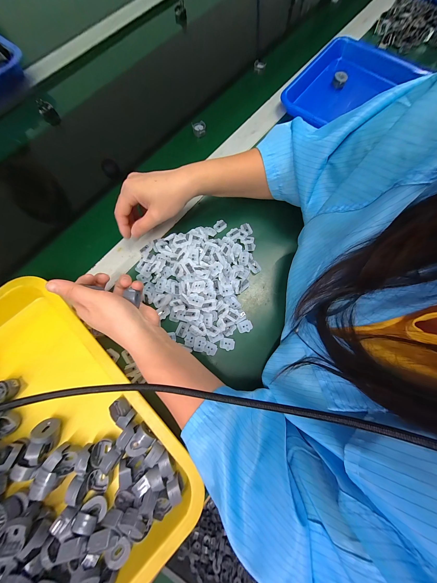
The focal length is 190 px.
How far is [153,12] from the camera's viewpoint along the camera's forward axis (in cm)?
48.3

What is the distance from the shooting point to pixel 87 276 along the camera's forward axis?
23.6cm

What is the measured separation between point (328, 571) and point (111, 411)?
24.4 centimetres

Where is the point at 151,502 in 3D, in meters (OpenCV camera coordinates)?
(-0.075, 0.236, 0.213)

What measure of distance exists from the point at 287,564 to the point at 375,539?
73mm

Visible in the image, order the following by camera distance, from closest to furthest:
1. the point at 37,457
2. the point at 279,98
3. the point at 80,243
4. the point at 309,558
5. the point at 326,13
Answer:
the point at 309,558 → the point at 37,457 → the point at 80,243 → the point at 279,98 → the point at 326,13

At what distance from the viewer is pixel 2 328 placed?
0.281 metres

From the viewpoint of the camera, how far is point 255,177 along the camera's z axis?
0.270 meters

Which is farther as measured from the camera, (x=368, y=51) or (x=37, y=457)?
(x=368, y=51)

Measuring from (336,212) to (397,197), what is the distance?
0.066m

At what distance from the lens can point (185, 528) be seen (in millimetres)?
202

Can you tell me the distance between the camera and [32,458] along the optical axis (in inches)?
8.61

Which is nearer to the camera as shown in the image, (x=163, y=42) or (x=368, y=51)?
(x=368, y=51)

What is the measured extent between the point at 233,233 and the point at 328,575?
0.349 metres

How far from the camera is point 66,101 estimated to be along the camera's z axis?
1.679 feet

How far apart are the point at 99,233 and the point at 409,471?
443mm

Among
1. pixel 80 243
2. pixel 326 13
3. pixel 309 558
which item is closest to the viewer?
pixel 309 558

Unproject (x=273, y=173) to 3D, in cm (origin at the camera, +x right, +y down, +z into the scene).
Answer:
(7.6, -16.2, 26.3)

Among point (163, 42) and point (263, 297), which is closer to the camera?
point (263, 297)

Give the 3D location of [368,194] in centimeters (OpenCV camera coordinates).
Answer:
(14.6, -9.4, 18.6)

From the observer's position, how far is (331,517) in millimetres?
133

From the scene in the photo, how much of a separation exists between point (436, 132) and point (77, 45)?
0.809 meters

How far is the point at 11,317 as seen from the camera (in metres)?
0.285
